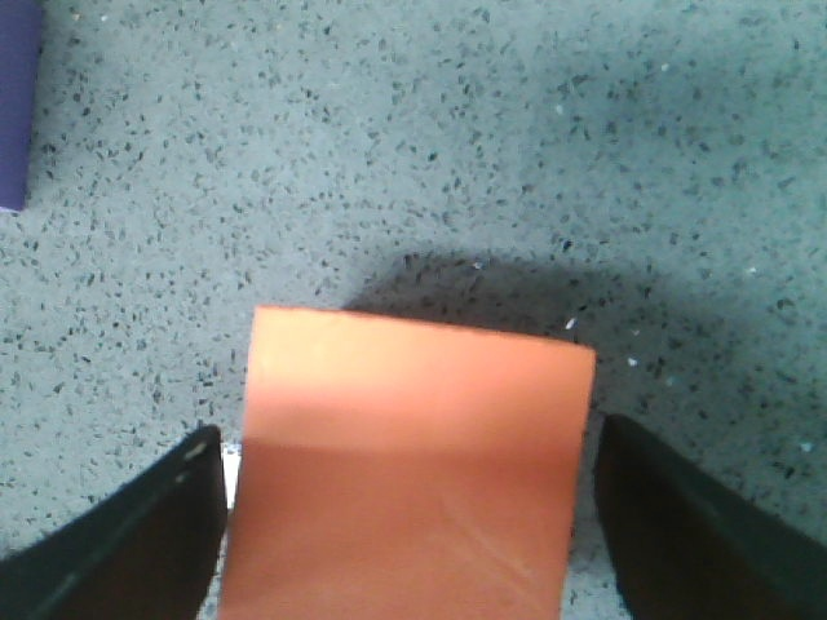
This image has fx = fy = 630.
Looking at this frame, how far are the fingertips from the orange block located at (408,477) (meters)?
0.01 m
